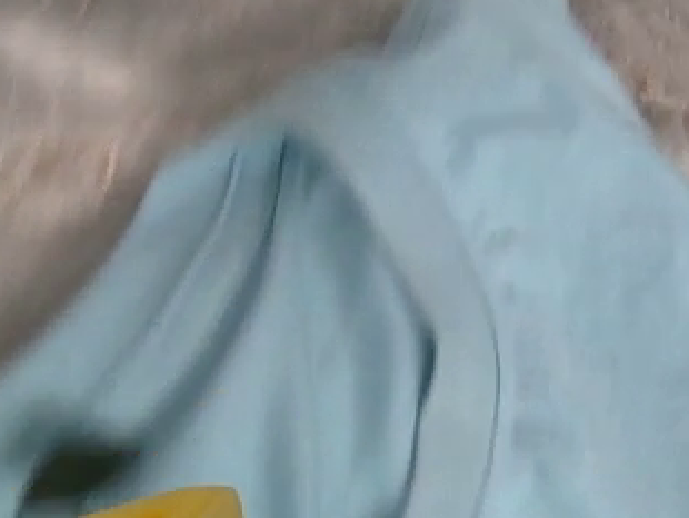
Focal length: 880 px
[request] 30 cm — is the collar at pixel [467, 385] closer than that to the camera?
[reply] Yes
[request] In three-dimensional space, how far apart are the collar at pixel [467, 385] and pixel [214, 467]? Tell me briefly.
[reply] Straight-line distance, the collar at pixel [467, 385] to pixel [214, 467]: 5.6 cm.
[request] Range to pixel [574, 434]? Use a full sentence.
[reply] Judging by eye, pixel [574, 434] is 20.6 cm from the camera.
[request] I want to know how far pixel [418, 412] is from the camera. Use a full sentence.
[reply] Seen from the camera, pixel [418, 412] lies at a depth of 19.4 cm.
